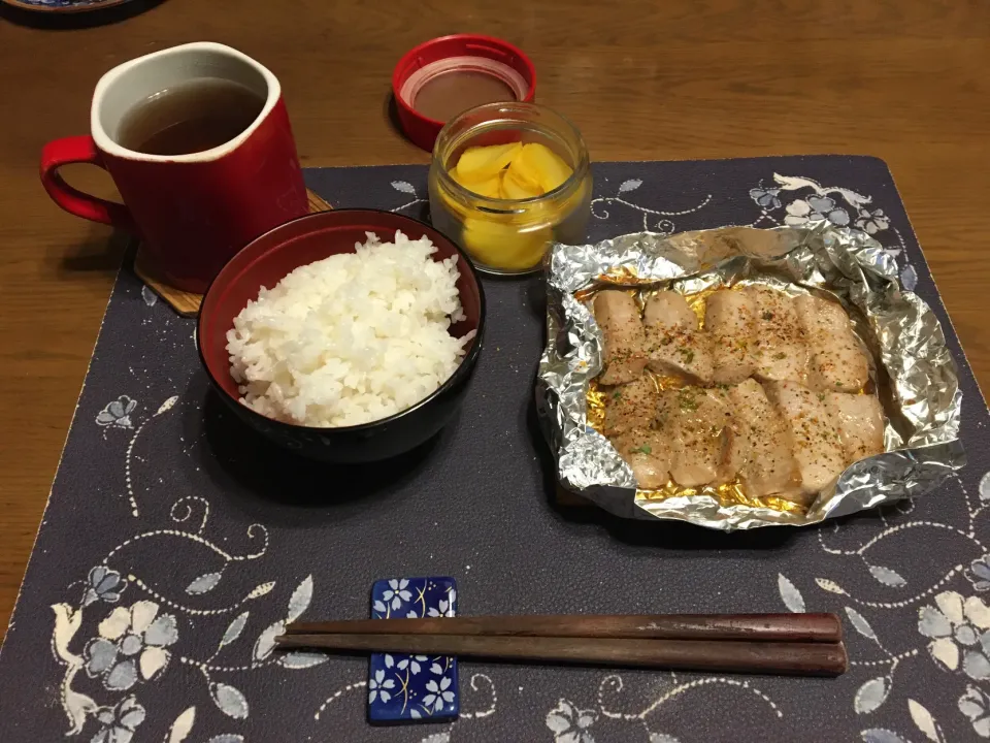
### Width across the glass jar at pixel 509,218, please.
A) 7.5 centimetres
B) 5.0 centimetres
A) 7.5 centimetres

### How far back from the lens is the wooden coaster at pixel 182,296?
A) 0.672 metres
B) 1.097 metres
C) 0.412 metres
C) 0.412 metres

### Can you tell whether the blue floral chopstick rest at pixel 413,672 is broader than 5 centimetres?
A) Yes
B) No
B) No

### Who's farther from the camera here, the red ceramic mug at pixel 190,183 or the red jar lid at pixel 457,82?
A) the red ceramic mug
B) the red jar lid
B) the red jar lid

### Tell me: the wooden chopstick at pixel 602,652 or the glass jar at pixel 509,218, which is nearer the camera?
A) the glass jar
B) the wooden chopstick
B) the wooden chopstick

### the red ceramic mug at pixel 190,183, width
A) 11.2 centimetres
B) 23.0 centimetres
A) 11.2 centimetres

